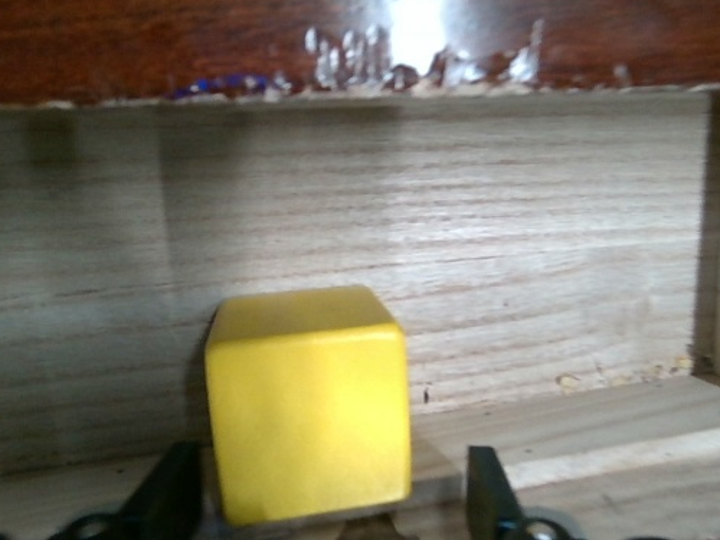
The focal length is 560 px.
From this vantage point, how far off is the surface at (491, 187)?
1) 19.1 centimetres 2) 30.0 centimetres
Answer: 1) 19.1 centimetres
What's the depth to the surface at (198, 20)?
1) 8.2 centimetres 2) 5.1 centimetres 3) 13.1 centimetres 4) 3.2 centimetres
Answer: 1) 8.2 centimetres
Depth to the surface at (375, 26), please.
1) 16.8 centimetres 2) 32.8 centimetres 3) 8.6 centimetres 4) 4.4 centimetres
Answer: 3) 8.6 centimetres
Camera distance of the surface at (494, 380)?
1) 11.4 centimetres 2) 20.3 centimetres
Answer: 2) 20.3 centimetres
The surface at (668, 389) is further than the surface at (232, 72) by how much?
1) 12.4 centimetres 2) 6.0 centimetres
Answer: 1) 12.4 centimetres
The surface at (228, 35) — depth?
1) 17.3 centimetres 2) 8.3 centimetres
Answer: 2) 8.3 centimetres
